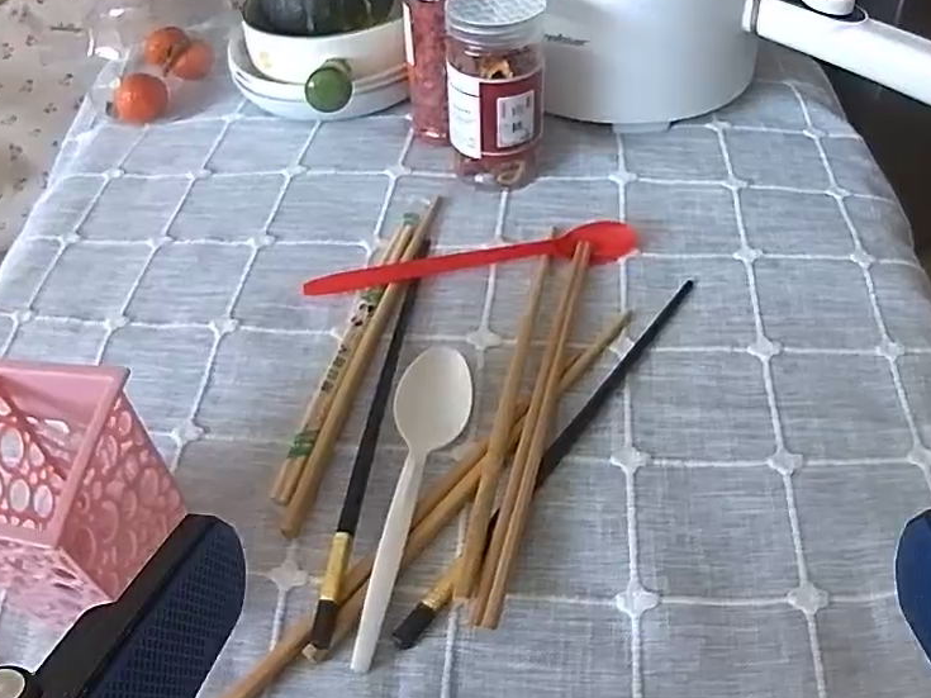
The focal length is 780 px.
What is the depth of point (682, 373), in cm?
38.3
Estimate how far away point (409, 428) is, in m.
0.348
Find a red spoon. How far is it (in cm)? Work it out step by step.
Position in the image: (608, 241)
Edge pixels: (303, 291), (636, 236)
Span in the image = √((636 − 303)² + (291 − 236)²) = 338 px
Physical span ≈ 18.9 cm
Depth = focal length × physical span / span in the image = 780 × 18.9 / 338 = 43.6 cm
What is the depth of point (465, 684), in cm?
26.6
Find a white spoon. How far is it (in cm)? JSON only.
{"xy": [432, 400], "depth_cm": 36.1}
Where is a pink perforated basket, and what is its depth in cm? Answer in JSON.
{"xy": [95, 480], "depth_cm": 22.4}
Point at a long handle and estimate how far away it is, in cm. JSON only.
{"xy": [412, 469], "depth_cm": 32.2}
